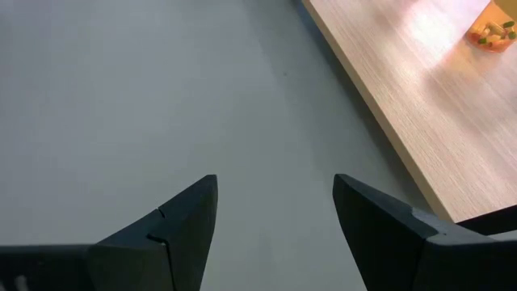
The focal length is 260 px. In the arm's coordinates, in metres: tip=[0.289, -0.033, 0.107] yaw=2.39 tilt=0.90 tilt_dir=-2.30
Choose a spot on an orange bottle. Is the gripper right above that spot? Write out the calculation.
Orange bottle: pixel (493, 31)
Spot straight below the gripper: (273, 243)
Offset right in the picture ≈ 0.208 m
Offset up in the picture ≈ 0.178 m
Picture right, in the arm's axes = (cos(yaw), sin(yaw)) = (cos(2.39), sin(2.39)) = (-0.731, 0.683)
Picture up, in the arm's axes = (-sin(yaw), cos(yaw)) = (-0.683, -0.731)
Move = offset right × picture right + offset up × picture up = 0.208 × (-0.731, 0.683) + 0.178 × (-0.683, -0.731) = (-0.274, 0.012) m
Goal = tip + move = (0.289, -0.033) + (-0.274, 0.012) = (0.015, -0.021) m
Length of the move = √((-0.274)² + 0.012²) = 0.274 m
Lined up (within 0.02 m)? 0.274 ≥ 0.02, so no
